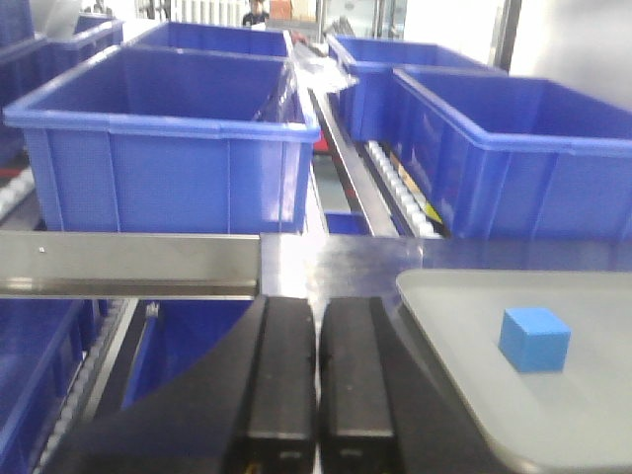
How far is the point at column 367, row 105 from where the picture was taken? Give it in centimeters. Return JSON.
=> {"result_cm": 104.0}
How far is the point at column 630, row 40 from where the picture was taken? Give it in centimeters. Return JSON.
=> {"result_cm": 99.0}
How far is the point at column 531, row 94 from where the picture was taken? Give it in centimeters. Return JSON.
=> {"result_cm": 102.0}
